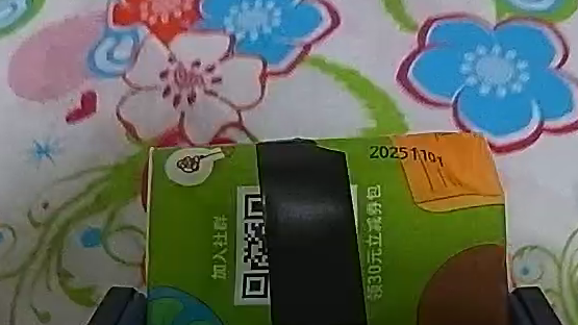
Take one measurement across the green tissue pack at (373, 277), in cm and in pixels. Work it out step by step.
Actual size: about 6.7 cm
Endpoints: (146, 283), (505, 274)
Size in pixels = sqrt((505 - 146)^2 + (283 - 274)^2) = 359 px
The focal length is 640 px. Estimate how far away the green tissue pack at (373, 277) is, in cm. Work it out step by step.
Distance = focal length * actual size / size in pixels = 640 * 6.7 / 359 = 11.9 cm
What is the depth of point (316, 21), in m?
0.291
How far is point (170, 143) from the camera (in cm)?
24.4
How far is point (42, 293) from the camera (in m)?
0.200
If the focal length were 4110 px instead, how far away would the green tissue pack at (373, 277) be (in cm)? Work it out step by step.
Distance = focal length * actual size / size in pixels = 4110 * 6.7 / 359 = 76.7 cm
